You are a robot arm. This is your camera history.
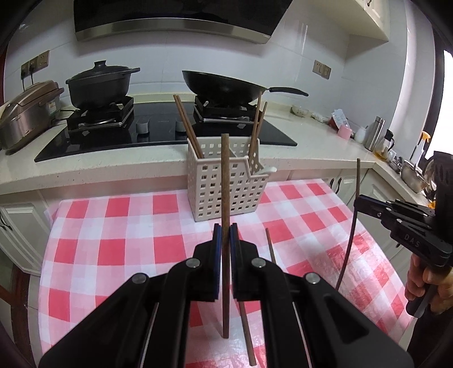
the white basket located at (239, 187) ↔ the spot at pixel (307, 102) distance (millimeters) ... 1049
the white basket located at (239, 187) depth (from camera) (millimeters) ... 322
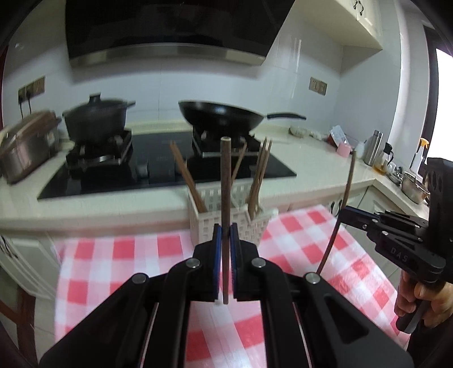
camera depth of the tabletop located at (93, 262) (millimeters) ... 281
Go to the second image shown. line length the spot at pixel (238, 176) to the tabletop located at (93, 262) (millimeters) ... 432
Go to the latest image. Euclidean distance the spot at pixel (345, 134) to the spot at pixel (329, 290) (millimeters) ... 1341
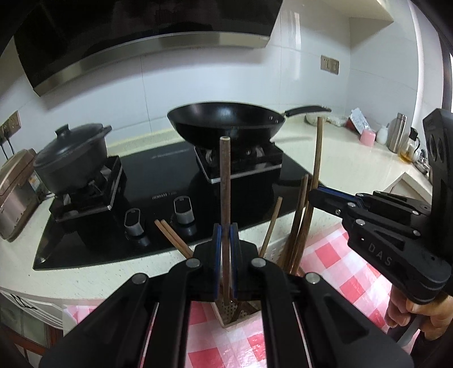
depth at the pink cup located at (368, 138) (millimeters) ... 634
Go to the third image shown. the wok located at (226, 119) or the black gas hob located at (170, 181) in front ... black gas hob
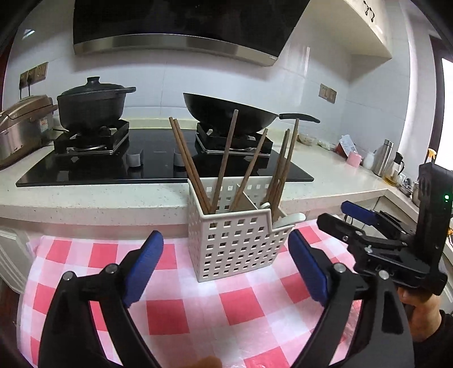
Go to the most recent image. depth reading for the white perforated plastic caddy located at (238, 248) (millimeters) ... 226
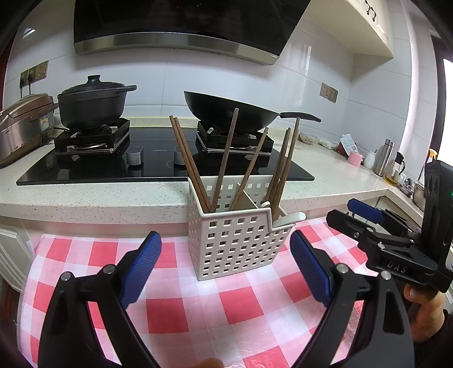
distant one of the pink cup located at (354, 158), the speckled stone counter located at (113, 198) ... pink cup
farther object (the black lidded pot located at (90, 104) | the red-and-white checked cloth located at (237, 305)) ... black lidded pot
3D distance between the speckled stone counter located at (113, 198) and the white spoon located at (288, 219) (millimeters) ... 276
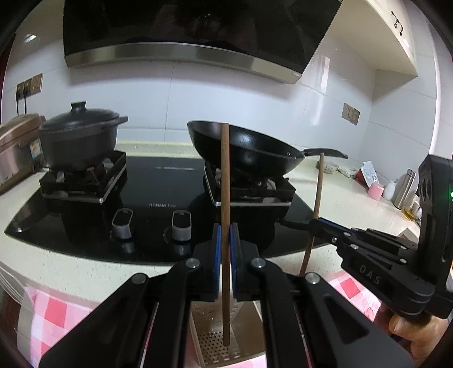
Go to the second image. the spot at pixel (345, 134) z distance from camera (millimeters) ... 1020
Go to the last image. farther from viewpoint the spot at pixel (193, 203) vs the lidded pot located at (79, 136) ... spot at pixel (193, 203)
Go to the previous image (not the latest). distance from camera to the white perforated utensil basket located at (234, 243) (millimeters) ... 219
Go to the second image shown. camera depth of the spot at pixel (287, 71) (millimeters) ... 824
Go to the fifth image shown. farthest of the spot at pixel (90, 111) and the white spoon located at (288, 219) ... spot at pixel (90, 111)
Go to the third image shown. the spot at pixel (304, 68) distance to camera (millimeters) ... 684
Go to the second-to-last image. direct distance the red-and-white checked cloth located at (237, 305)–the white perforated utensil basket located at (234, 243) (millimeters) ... 106
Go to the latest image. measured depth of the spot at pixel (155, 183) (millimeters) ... 430
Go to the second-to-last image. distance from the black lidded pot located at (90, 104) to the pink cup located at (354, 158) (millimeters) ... 1140
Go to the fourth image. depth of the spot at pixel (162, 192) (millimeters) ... 285
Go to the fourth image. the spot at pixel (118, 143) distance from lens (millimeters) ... 422
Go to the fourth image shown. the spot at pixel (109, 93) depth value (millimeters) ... 324
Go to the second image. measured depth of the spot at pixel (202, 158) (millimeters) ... 536
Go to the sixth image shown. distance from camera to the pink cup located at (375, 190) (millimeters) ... 638
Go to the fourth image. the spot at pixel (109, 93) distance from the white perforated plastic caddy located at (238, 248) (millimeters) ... 459
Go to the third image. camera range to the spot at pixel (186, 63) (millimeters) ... 536
